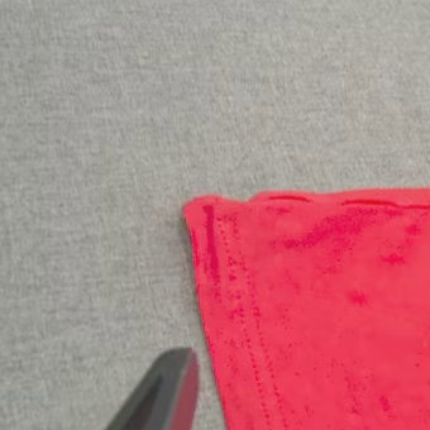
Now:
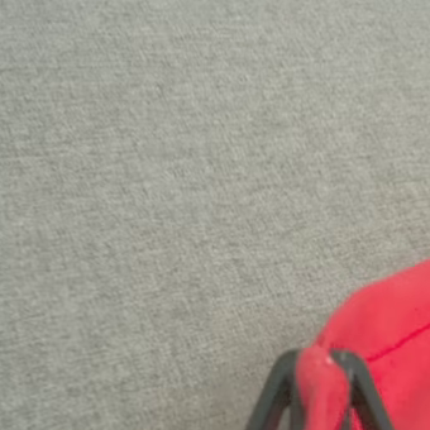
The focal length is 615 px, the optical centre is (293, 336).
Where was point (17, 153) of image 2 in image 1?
[138, 68]
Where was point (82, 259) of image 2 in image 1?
[181, 142]
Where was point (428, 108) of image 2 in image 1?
out of view
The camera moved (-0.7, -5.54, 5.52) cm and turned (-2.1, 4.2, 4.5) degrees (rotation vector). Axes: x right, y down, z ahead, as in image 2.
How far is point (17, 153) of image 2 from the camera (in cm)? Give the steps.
Match in image 1: (138, 68)
Lens distortion: small
With the camera's turn undone = (138, 68) rotated by (2.1, -4.2, -4.5) degrees = (64, 50)
Parallax in y = 50 - 153 = -103 px
Pixels from centre = 50 - 336 = -286 px
Depth = (focal length · move down - pixels from centre · move ahead) / parallax = (615 · (-5.54) - (-286) · 5.52) / (-103) = (-3407.1 - (-1578.72)) / (-103) = -1828.38 / (-103) = 17.8 cm
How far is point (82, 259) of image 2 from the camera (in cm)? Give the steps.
Match in image 1: (181, 142)
Lens distortion: small
With the camera's turn undone = (181, 142) rotated by (2.1, -4.2, -4.5) degrees = (116, 125)
Parallax in y = 125 - 259 = -134 px
Pixels from centre = 125 - 336 = -211 px
Depth = (focal length · move down - pixels from centre · move ahead) / parallax = (615 · (-5.54) - (-211) · 5.52) / (-134) = (-3407.1 - (-1164.72)) / (-134) = -2242.38 / (-134) = 16.7 cm
